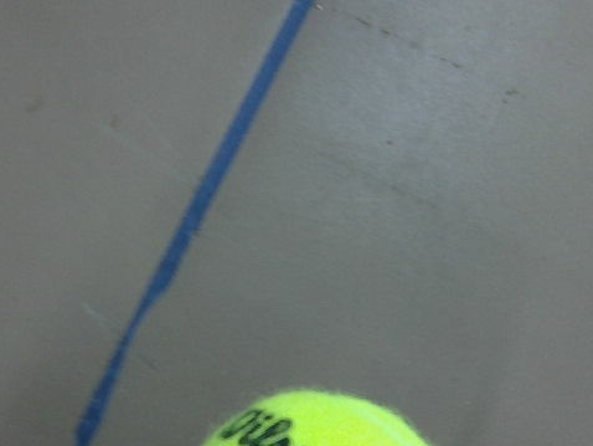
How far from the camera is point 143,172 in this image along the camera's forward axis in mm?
334

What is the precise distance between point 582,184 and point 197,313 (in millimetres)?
232

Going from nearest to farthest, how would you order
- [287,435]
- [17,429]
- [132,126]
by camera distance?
[287,435] → [17,429] → [132,126]

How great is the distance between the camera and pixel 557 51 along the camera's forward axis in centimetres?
35.7

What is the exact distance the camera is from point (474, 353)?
12.57 inches

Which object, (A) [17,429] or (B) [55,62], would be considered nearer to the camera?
(A) [17,429]

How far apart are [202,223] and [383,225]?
10.4 centimetres

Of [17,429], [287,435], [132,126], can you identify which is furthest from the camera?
[132,126]

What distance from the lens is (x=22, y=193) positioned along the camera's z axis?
330mm

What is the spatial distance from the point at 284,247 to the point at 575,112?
18.9 cm

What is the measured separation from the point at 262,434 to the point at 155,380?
19.9 centimetres

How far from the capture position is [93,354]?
1.024ft

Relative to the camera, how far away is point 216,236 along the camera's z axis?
1.075ft

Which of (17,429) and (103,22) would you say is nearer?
(17,429)

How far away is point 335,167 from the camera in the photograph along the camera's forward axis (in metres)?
0.338

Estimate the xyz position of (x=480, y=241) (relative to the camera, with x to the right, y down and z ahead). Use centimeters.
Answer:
(10.4, 1.1, 33.2)

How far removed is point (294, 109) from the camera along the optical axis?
34.5 centimetres

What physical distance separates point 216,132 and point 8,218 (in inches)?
5.20

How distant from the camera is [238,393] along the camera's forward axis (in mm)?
311

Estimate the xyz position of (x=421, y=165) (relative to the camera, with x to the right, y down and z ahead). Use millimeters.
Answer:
(72, -33, 340)

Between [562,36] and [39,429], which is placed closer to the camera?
[39,429]

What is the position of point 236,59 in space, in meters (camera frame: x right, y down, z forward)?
(-0.037, -0.100, 0.350)

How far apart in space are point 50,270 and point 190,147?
10.8 centimetres
